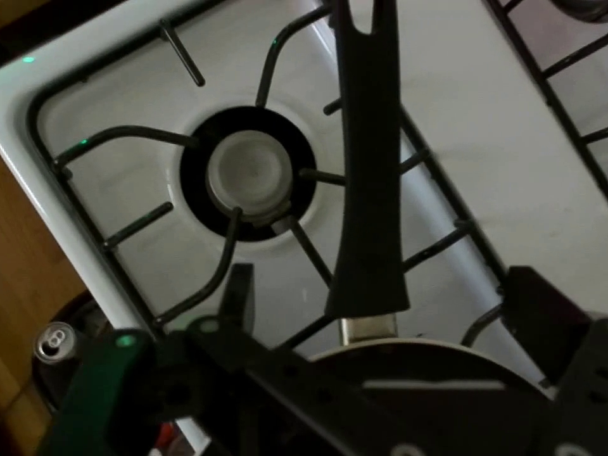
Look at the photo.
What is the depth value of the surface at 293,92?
35.4 cm.
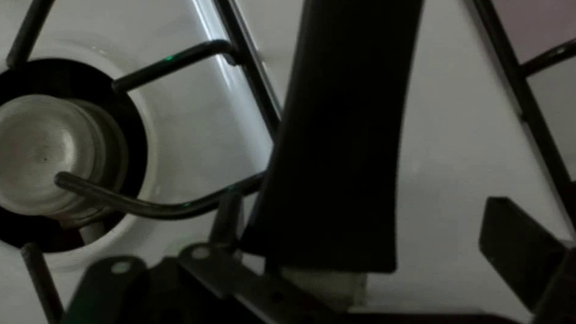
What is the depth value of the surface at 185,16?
23.2 cm.
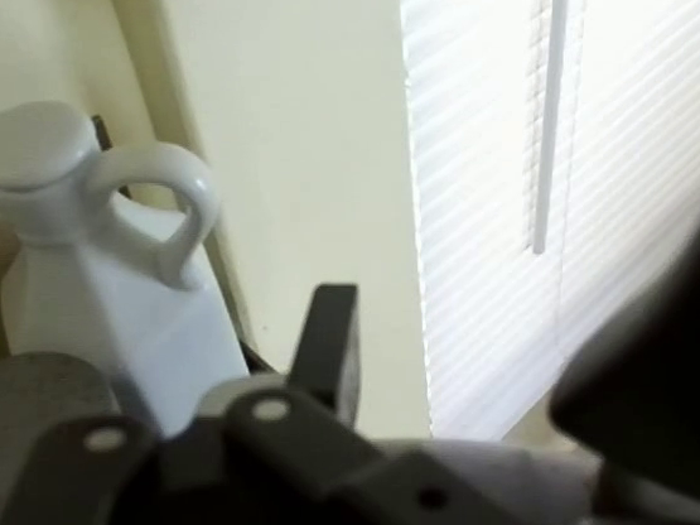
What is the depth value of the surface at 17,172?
20.9 cm.
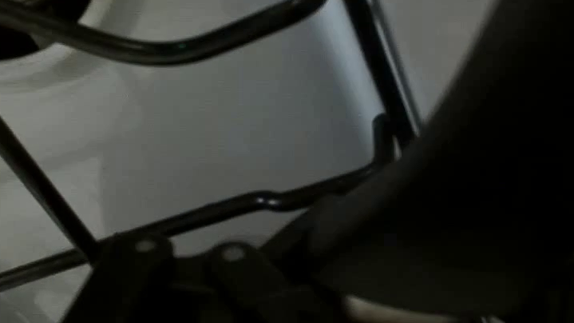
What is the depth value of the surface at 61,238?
26.0 cm.
